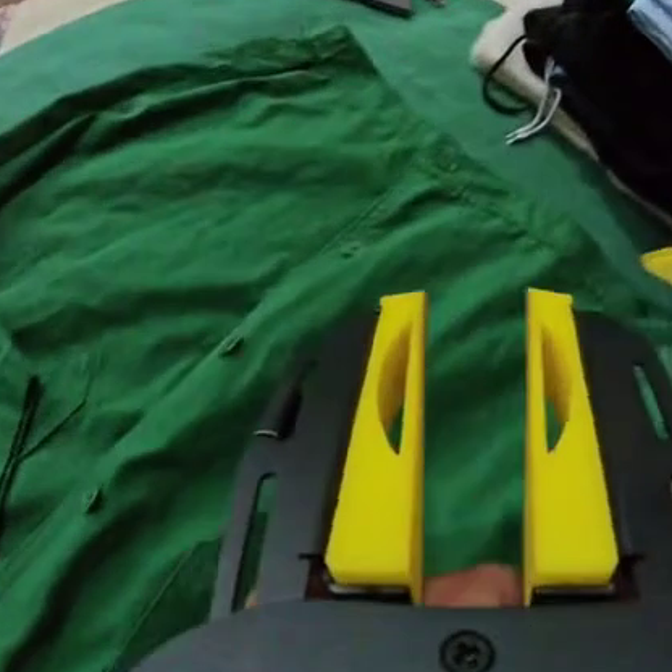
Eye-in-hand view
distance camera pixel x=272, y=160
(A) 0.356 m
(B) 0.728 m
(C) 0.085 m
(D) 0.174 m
A
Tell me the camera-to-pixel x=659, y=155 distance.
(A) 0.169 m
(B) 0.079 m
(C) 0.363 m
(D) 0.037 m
C
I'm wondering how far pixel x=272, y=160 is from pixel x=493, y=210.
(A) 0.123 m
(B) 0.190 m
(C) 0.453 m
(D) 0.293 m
B
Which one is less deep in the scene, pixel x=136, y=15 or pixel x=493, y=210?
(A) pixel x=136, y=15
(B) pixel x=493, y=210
B
